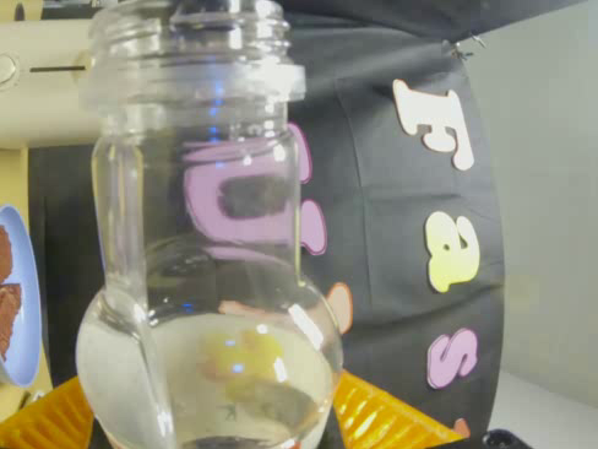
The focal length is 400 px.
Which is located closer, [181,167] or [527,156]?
[181,167]

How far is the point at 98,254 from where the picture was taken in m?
0.729

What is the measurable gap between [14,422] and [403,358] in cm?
109.0

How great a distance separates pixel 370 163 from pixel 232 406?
106.4 cm

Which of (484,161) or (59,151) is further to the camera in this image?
(484,161)

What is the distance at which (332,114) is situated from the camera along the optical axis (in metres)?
1.062

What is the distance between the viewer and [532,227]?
153.3cm

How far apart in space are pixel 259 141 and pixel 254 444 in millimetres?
75

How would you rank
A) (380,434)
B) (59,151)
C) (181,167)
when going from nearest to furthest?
(181,167) → (380,434) → (59,151)

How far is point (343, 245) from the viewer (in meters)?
0.993

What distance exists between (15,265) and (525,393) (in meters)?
2.026

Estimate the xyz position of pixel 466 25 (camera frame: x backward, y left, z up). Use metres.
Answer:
(-1.278, -0.688, 0.846)

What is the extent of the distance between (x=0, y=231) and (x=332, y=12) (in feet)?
3.874

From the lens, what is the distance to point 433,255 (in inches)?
45.61

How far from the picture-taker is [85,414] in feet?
0.312

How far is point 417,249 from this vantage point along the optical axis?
112.8 centimetres

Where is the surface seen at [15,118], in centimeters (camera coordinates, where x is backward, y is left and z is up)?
(-29.5, 26.1, 11.3)

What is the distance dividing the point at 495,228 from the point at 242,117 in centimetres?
150.1

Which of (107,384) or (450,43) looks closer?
(107,384)

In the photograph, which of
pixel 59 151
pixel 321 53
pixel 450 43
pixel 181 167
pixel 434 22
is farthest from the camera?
pixel 450 43

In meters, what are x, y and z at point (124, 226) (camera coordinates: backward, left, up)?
(-0.074, 0.034, -0.001)

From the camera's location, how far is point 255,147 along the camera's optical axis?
7.4 cm

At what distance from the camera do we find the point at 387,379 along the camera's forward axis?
3.278ft
